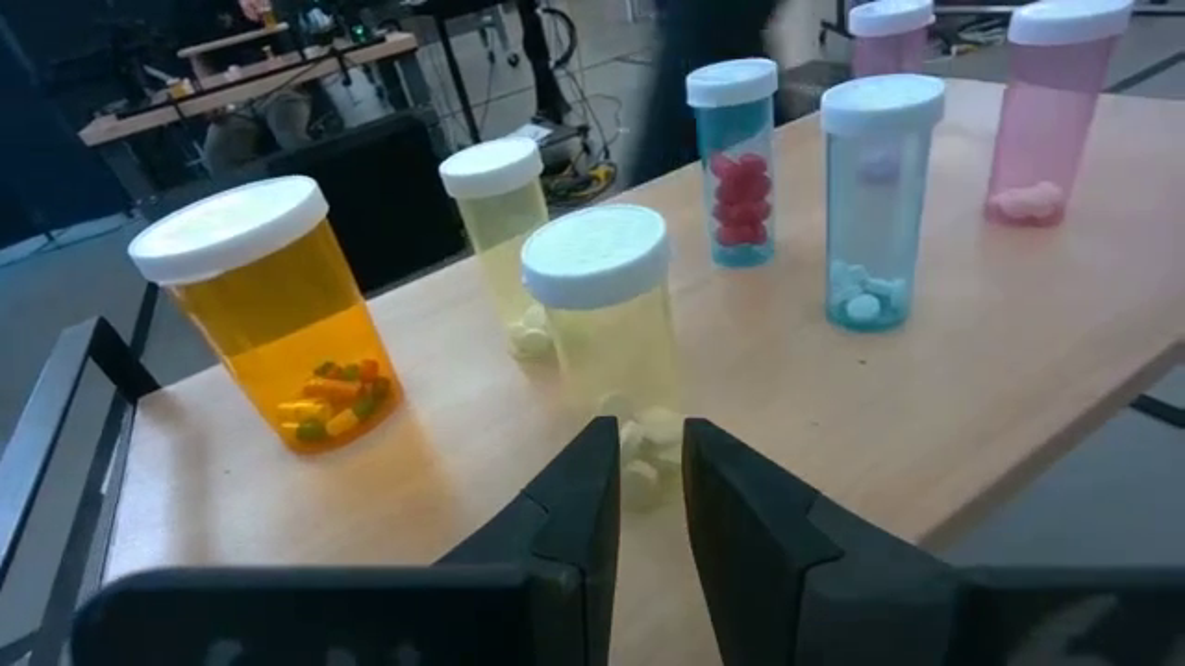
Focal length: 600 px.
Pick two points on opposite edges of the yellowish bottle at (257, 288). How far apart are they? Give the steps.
Actual span: about 7.6 cm
Opposite edges: (212, 197), (337, 446)
Span in the image = sqrt((337 - 212)^2 + (446 - 197)^2) = 279 px
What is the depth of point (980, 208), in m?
0.204
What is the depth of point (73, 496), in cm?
16.2
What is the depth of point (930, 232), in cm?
19.9
